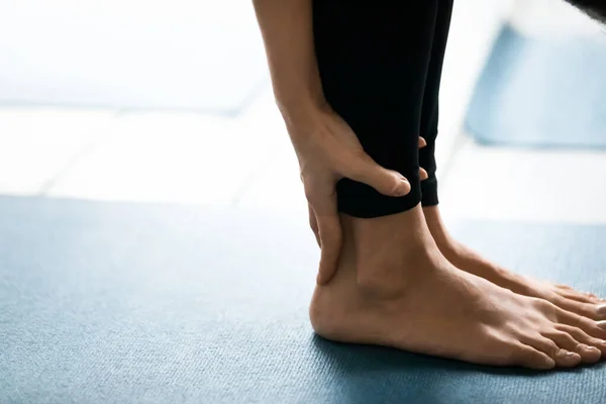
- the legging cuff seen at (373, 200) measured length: 9 centimeters
